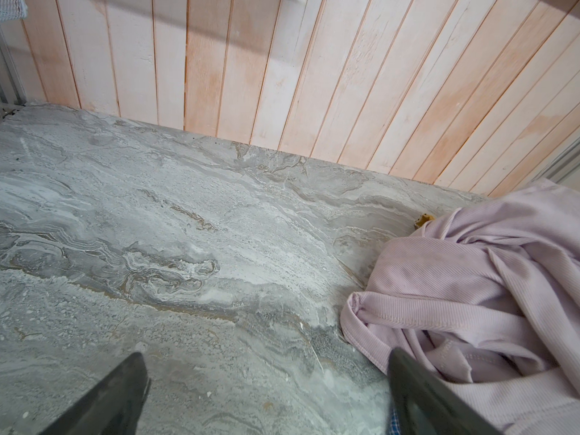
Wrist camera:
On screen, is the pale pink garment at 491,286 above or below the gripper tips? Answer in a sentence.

In the photo, the pale pink garment at 491,286 is above the gripper tips.

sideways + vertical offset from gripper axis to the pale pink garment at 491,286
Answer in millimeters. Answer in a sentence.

It's 201 mm right and 56 mm down in the gripper's frame.

